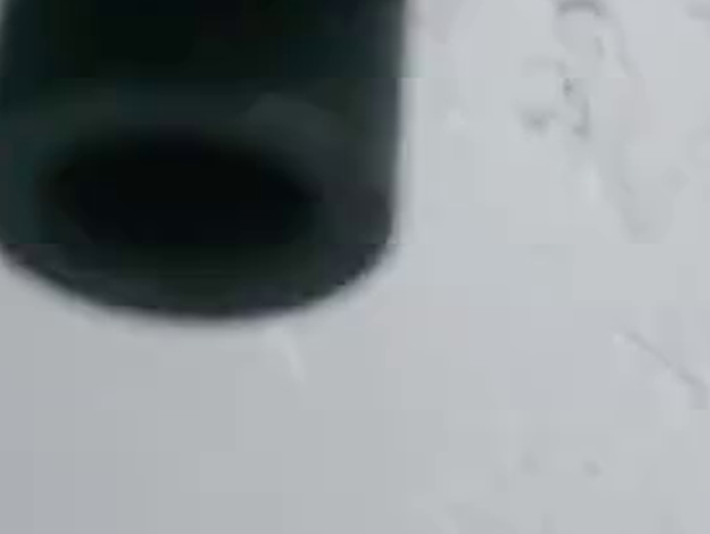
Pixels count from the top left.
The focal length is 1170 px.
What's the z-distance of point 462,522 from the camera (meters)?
Around 0.264 m
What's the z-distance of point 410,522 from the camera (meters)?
Around 0.266 m
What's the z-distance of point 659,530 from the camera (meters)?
Around 0.255 m
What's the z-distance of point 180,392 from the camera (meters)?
Around 0.272 m
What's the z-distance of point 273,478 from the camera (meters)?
Around 0.271 m
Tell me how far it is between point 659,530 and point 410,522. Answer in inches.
Around 2.1 in
